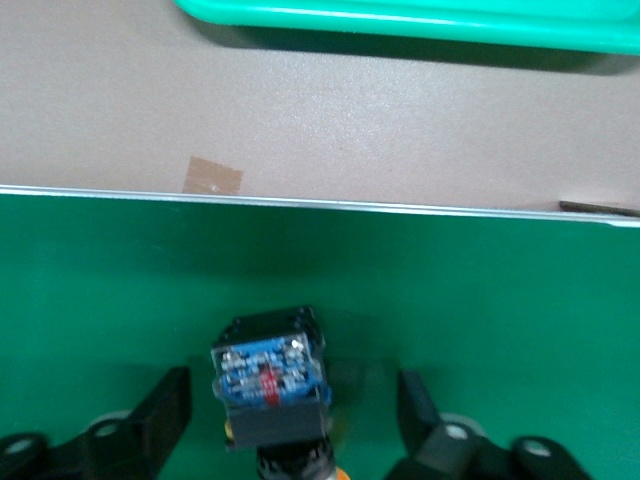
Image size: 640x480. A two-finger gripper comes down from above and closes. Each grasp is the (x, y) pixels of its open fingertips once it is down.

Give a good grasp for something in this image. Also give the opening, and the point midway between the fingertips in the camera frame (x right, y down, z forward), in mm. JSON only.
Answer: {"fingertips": [[201, 378], [353, 351]], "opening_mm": 57, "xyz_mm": [-17, 45, 142]}

